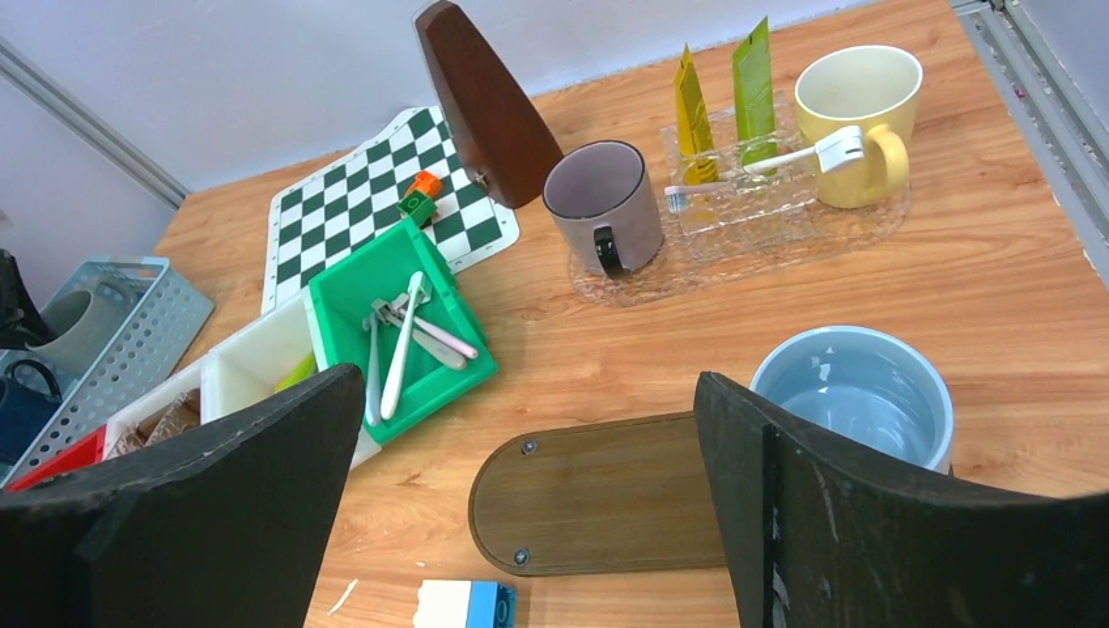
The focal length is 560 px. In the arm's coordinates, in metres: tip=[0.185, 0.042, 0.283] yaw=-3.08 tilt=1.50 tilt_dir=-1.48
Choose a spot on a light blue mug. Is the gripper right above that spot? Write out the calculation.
Light blue mug: pixel (845, 376)
Where the gripper would land: (687, 567)
Gap right in the image ~ 0.110 m
Gap up in the image ~ 0.084 m
Image right, in the arm's axes = (cos(yaw), sin(yaw)) = (cos(-3.08), sin(-3.08)) = (-0.998, -0.062)
Image up, in the arm's axes = (-sin(yaw), cos(yaw)) = (0.062, -0.998)
Move = gap right * image right + gap up * image up = 0.110 * (-0.998, -0.062) + 0.084 * (0.062, -0.998) = (-0.105, -0.091) m
New position = tip + move = (0.185, 0.042) + (-0.105, -0.091) = (0.080, -0.049) m
Distance to move = sqrt((-0.105)**2 + (-0.091)**2) = 0.139 m
Lined up (within 0.02 m)? 0.139 >= 0.02, so no
